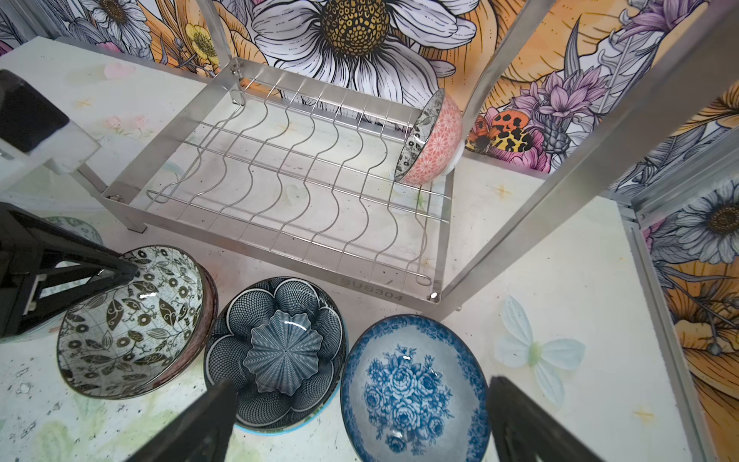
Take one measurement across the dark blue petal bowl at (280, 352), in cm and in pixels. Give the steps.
Actual span: about 11.8 cm
Opposite edges: (234, 297), (321, 410)
Span in the image = sqrt((321 - 234)^2 + (410 - 297)^2) = 143 px
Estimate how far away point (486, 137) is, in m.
0.466
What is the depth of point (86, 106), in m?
0.420
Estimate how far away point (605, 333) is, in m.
0.330
